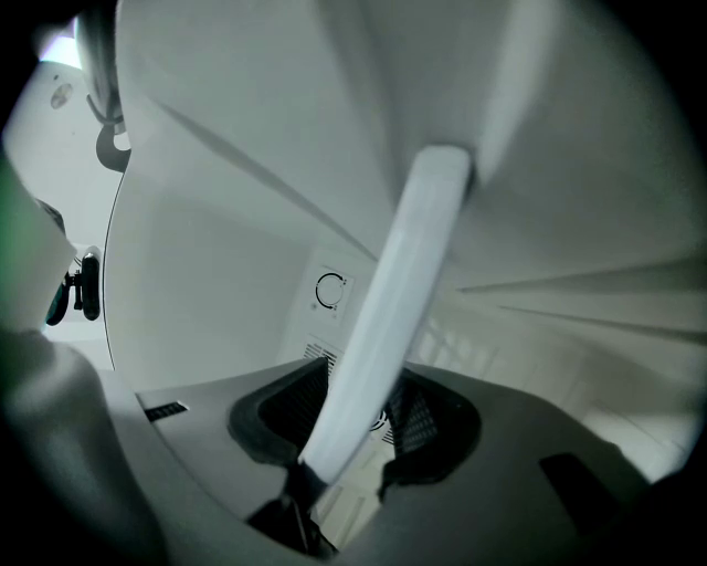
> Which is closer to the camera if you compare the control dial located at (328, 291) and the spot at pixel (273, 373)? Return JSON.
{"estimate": "spot at pixel (273, 373)"}
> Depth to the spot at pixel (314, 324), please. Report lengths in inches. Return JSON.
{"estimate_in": 8.2}
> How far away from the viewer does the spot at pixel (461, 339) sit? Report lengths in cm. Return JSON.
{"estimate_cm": 14.5}
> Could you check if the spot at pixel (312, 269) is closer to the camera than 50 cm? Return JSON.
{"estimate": true}
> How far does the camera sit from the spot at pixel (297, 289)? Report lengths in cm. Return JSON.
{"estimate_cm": 21.8}
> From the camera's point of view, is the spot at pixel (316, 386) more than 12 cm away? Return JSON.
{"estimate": false}
